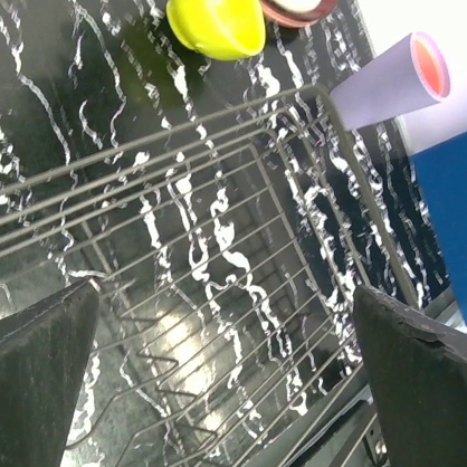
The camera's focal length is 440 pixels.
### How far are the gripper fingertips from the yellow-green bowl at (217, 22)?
Around 11.8 inches.

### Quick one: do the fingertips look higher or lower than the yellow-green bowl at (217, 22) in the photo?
Lower.

